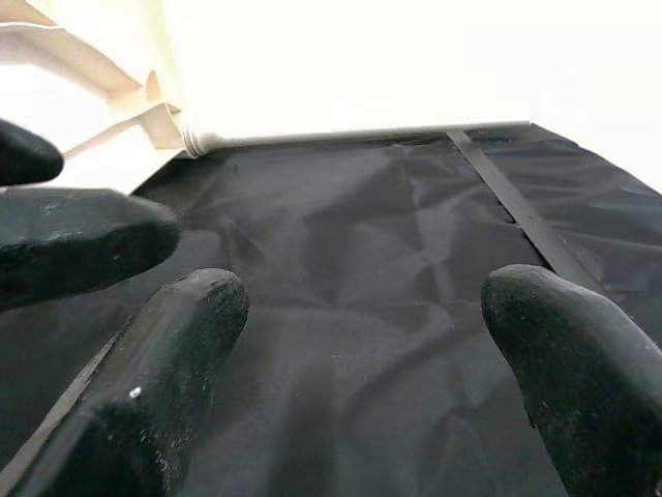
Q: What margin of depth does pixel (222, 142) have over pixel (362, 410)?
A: ~0.293 m
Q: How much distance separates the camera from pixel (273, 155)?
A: ~0.478 m
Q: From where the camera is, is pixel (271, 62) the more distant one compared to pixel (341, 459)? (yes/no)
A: yes
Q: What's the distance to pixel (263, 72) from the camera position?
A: ~0.451 m
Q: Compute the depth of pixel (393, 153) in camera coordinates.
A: ~0.455 m
